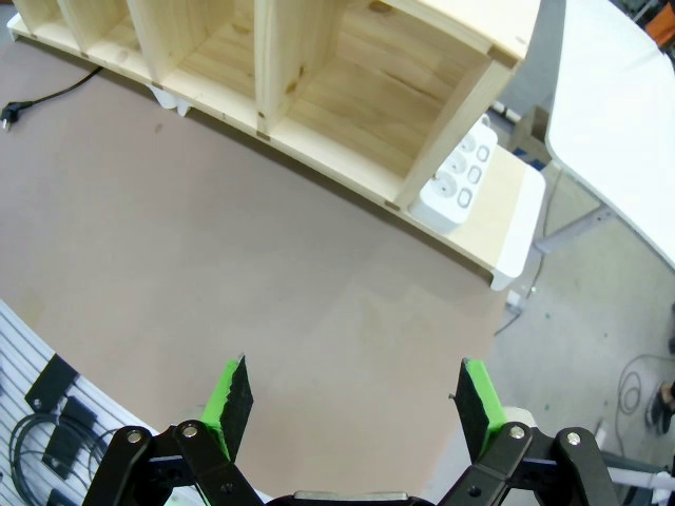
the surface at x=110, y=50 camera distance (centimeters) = 46.9
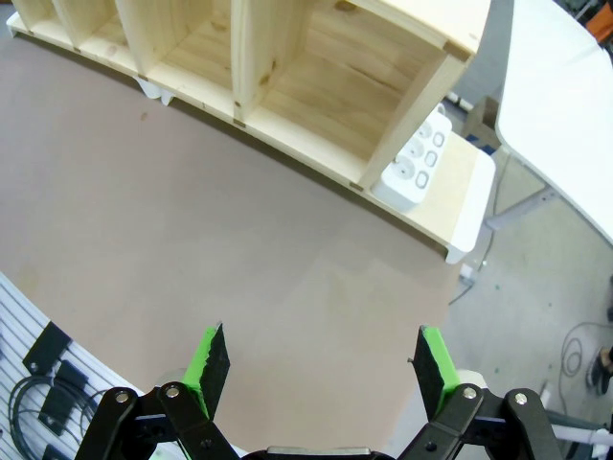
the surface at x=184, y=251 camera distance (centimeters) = 47.5
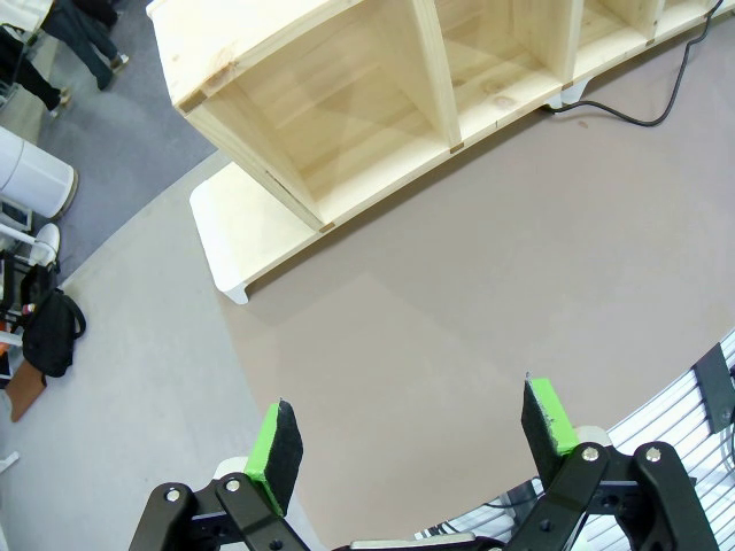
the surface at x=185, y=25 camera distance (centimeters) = 28.4
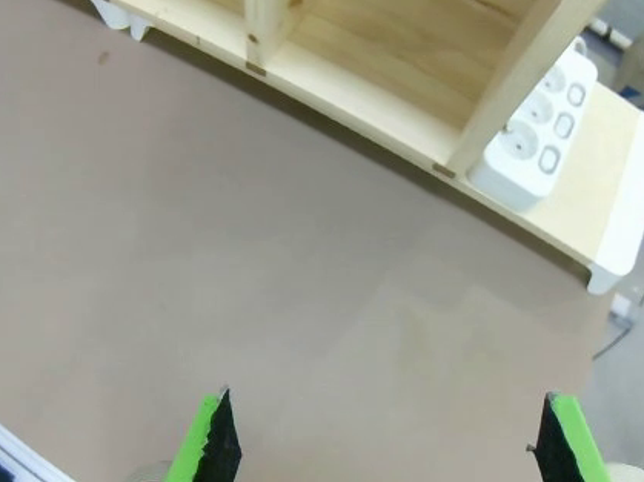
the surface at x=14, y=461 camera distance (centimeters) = 55.0
